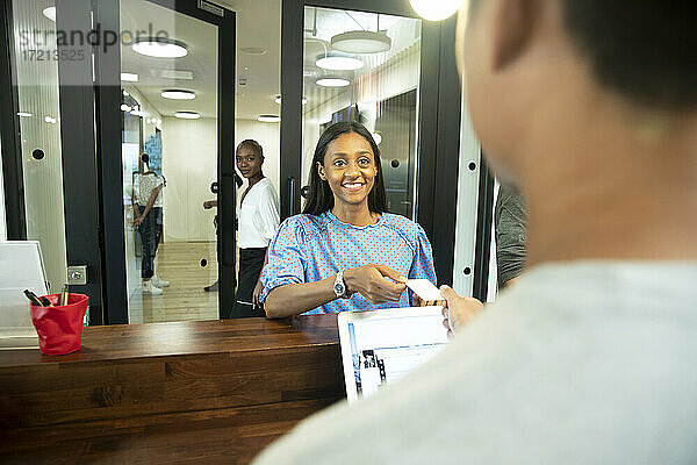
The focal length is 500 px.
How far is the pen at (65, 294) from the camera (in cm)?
112.5
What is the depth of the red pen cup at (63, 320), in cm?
110.2
